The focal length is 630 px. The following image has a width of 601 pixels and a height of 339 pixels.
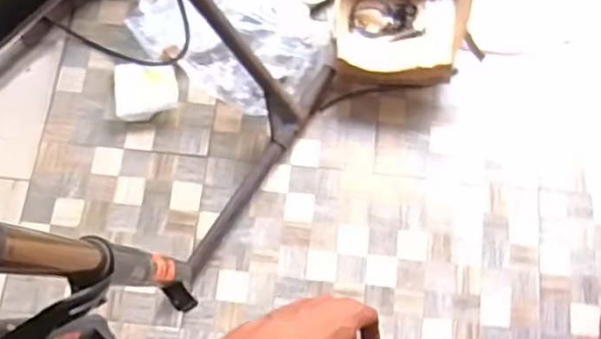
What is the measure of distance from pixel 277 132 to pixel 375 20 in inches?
15.90

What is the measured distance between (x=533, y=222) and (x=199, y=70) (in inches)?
34.84

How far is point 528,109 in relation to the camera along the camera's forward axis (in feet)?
5.147

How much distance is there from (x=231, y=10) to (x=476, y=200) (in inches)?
29.22

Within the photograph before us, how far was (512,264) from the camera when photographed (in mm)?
1447

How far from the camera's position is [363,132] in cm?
154.1

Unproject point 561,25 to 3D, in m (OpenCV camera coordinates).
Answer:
(0.693, -0.384, 1.642)

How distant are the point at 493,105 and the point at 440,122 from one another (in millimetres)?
146

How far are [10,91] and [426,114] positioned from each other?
3.360 ft

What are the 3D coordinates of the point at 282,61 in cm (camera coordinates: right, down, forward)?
(-4.0, -26.3, 153.8)

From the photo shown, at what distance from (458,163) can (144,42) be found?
0.823 meters

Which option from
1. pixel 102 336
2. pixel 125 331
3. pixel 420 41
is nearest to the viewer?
pixel 102 336

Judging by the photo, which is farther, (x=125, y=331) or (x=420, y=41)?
(x=420, y=41)

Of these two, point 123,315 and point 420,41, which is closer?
point 123,315

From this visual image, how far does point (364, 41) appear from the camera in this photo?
1.550m

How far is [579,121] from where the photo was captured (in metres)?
1.563

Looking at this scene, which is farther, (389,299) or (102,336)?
(389,299)

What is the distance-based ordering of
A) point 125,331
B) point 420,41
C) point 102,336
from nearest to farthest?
point 102,336, point 125,331, point 420,41

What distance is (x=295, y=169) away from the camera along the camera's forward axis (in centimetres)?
150.5

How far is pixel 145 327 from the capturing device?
141.9 cm

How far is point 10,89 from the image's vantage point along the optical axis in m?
1.584

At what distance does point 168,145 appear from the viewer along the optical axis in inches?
60.49

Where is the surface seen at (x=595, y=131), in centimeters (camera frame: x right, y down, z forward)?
(73.9, -9.6, 154.7)
